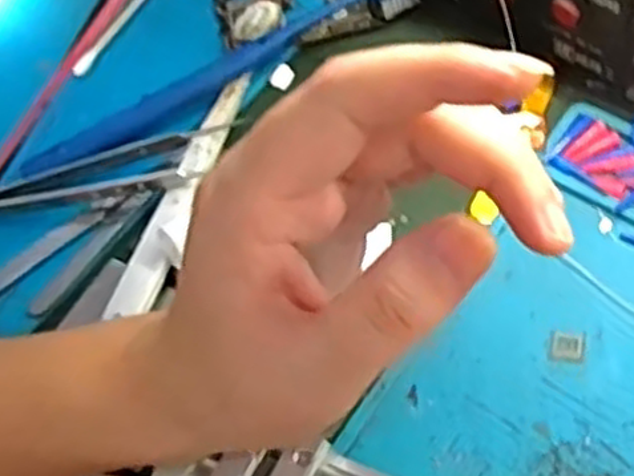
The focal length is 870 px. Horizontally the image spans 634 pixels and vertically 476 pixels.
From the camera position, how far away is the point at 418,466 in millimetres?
322

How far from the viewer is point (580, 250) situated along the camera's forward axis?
0.34 metres

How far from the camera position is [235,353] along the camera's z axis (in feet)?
0.78

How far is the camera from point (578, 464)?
302mm

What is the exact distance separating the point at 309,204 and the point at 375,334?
3.7cm

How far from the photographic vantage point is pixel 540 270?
34.5 centimetres

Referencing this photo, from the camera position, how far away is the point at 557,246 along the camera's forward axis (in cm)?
21.2

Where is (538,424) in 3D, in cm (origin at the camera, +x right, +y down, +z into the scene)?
(8.3, 7.0, 31.4)

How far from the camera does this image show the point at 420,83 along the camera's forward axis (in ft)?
0.66

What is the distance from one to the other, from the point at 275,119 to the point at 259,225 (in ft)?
0.08

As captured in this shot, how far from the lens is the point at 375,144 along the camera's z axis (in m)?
0.22

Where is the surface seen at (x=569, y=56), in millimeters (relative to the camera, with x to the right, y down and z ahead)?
(111, -80, 372)

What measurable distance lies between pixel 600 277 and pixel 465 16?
147 millimetres

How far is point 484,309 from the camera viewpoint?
343mm

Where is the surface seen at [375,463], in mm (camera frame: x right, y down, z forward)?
(23, 85, 328)
